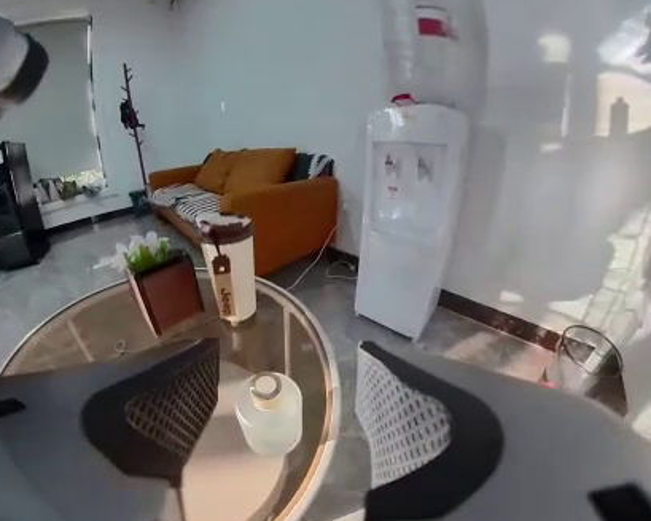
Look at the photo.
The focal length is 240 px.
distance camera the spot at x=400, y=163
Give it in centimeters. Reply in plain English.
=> The distance from the camera to the spot at x=400, y=163 is 70.9 centimeters.
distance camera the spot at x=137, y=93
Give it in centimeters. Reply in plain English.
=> The distance from the camera to the spot at x=137, y=93 is 180.8 centimeters.
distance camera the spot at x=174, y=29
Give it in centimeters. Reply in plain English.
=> The distance from the camera to the spot at x=174, y=29 is 171.4 centimeters.
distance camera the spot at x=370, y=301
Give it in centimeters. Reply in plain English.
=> The distance from the camera to the spot at x=370, y=301 is 101.2 centimeters.
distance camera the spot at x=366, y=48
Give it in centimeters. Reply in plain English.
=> The distance from the camera to the spot at x=366, y=48 is 84.6 centimeters.
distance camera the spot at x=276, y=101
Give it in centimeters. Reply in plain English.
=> The distance from the camera to the spot at x=276, y=101 is 130.0 centimeters.
